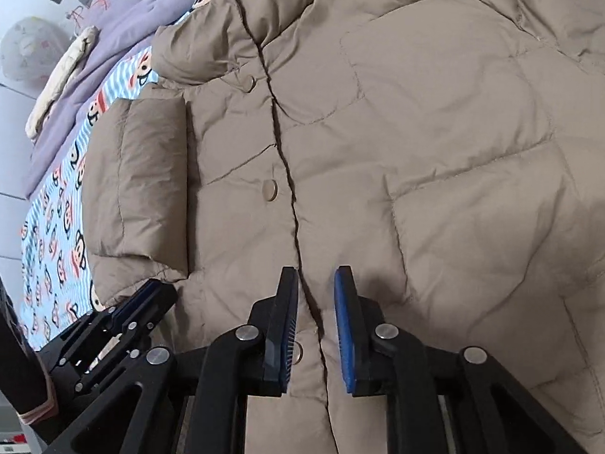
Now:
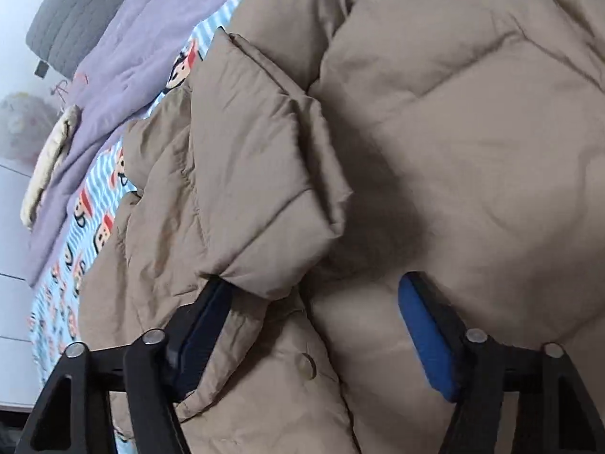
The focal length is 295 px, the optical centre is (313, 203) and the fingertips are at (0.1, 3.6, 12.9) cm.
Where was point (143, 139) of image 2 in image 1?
[174, 37]
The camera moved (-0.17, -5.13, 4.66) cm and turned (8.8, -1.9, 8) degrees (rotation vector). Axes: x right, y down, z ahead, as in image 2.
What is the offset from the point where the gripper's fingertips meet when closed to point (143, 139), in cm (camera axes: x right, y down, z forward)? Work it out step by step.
In image 1: (174, 37)
Lens distortion: too large to triangulate
Estimated depth ≈ 20.2 cm
Right of the camera ≈ -13.5 cm
Down from the camera ≈ -5.1 cm
Offset = (right, down, depth) - fingertips = (-13.5, -5.1, 20.2) - (0.1, 3.6, 12.9) = (-13.6, -8.7, 7.3) cm
Would closing now pinch that exact spot? no
